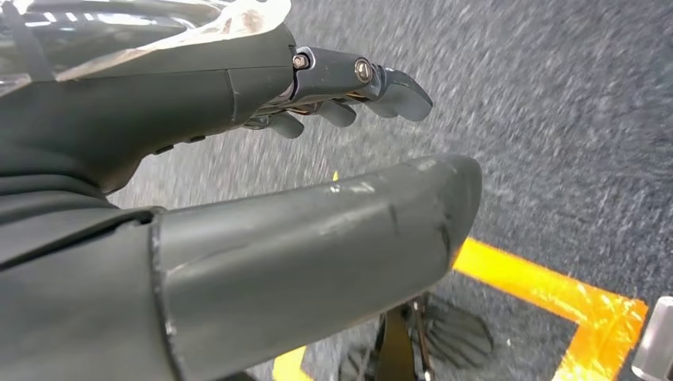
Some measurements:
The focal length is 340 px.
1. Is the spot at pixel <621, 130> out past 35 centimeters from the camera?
yep
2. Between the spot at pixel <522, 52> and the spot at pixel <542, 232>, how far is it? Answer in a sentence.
The direct distance between the spot at pixel <542, 232> and the spot at pixel <522, 52> works out to 27.9 centimeters.
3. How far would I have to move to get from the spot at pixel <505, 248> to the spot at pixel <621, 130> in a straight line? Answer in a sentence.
The distance separating the spot at pixel <505, 248> and the spot at pixel <621, 130> is roughly 21.7 centimeters.
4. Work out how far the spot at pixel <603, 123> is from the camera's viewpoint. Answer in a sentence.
From the lens, the spot at pixel <603, 123> is about 46.4 centimeters away.
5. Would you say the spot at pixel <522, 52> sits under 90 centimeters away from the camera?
yep
